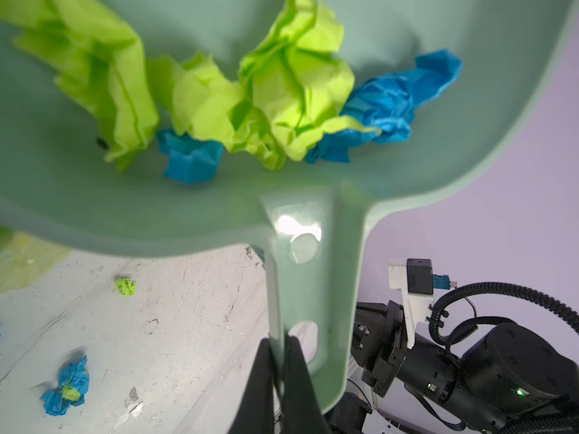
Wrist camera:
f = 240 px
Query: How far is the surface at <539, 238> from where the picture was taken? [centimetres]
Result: 54.3 centimetres
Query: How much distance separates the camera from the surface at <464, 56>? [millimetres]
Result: 67 millimetres
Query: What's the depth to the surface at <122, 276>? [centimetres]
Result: 34.6 centimetres
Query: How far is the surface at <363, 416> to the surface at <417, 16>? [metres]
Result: 0.620 metres
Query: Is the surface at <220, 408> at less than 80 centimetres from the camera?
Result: yep
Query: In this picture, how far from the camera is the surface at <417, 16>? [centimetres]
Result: 6.9 centimetres
